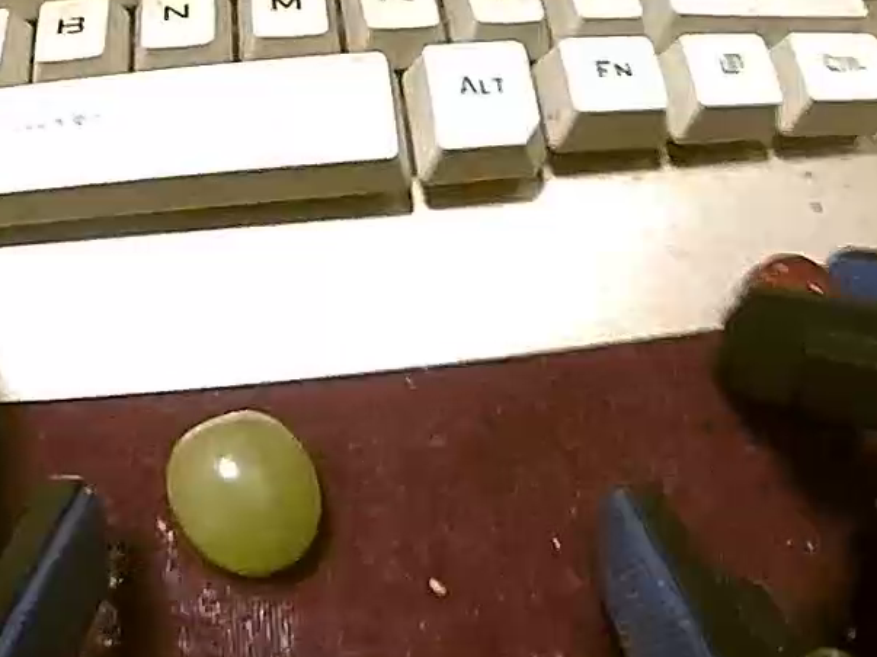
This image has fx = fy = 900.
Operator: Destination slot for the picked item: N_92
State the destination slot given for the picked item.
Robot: The picked item should go to slot N_92.
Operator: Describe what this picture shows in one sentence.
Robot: A green grape lies on a dark reddish surface in front of a pale keyboard, with dark and blue gripper fingers around the edges and a reddish round object partly hidden at the right.
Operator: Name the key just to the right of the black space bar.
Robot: Alt, but the space bar is white.
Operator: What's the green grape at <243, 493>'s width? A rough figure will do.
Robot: 21 mm.
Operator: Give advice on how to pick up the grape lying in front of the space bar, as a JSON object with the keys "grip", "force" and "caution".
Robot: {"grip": "close the fingers evenly on opposite sides of the grape", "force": "light", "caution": "it is soft and can roll or burst if squeezed hard"}
